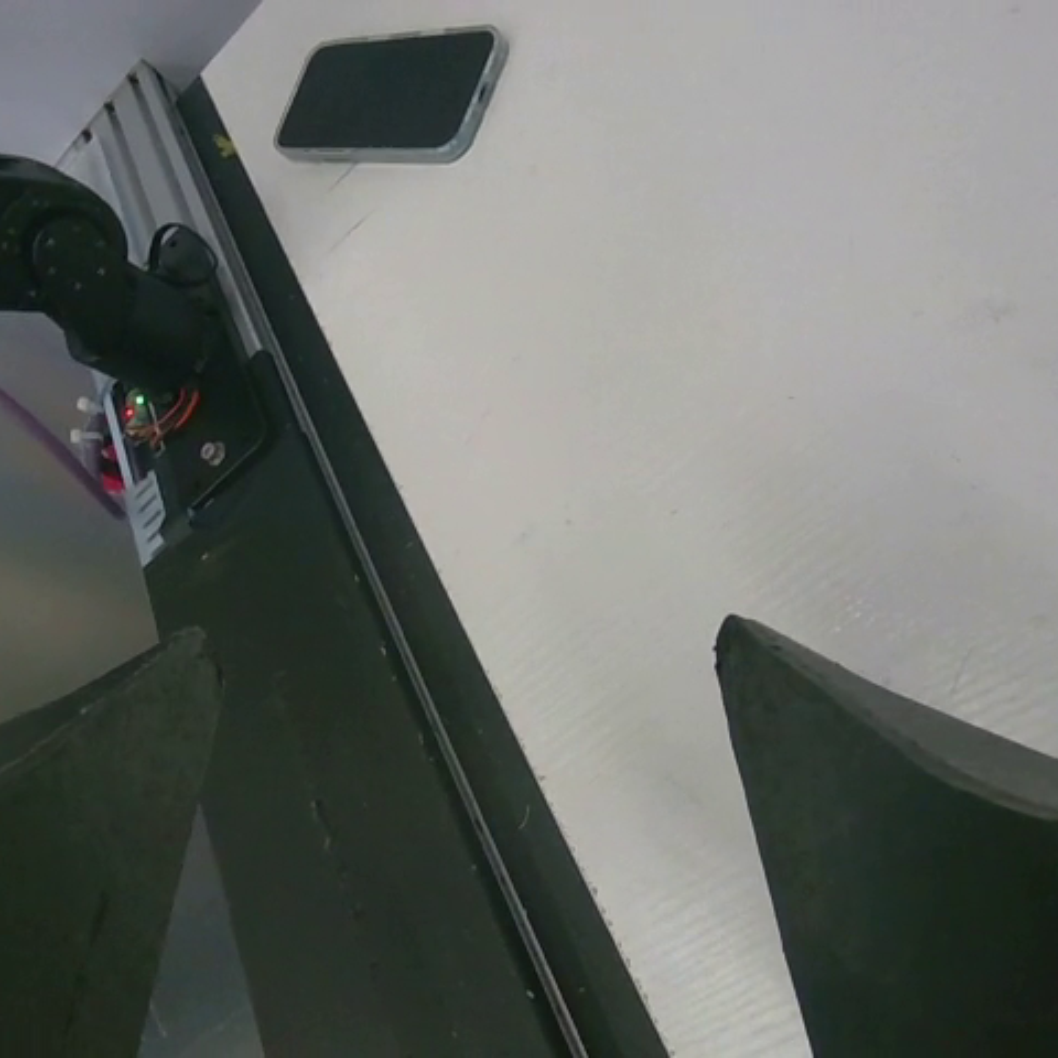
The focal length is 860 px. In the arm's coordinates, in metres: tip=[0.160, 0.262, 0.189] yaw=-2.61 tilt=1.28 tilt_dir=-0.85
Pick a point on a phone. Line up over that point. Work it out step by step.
Phone: pixel (402, 98)
Going straight down, the gripper lands at: (750, 739)
Error right in the picture ≈ -0.146 m
Error up in the picture ≈ 0.350 m
Picture right, in the arm's axes = (cos(yaw), sin(yaw)) = (cos(-2.61), sin(-2.61)) = (-0.862, -0.507)
Picture up, in the arm's axes = (-sin(yaw), cos(yaw)) = (0.507, -0.862)
Move = error right × picture right + error up × picture up = -0.146 × (-0.862, -0.507) + 0.350 × (0.507, -0.862) = (0.303, -0.228) m
Goal = tip + move = (0.160, 0.262) + (0.303, -0.228) = (0.463, 0.034) m
Length of the move = √(0.303² + (-0.228)²) = 0.379 m
Lined up already (within 0.02 m)? 0.379 ≥ 0.02, so no
